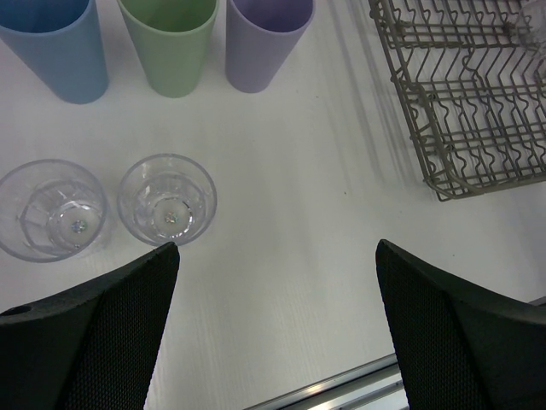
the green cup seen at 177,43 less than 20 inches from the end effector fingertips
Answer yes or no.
yes

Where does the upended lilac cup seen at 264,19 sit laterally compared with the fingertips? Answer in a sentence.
The side offset from the fingertips to the upended lilac cup seen at 264,19 works out to 0.5 inches left.

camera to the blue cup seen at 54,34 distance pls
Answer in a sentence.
Judging by eye, the blue cup seen at 54,34 is 10.0 inches from the camera.

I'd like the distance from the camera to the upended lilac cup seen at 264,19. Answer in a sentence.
In this image, the depth of the upended lilac cup seen at 264,19 is roughly 15.0 inches.

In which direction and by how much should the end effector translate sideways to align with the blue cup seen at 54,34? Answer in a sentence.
Taken left-right from the claw, the blue cup seen at 54,34 is located 6.7 inches left.

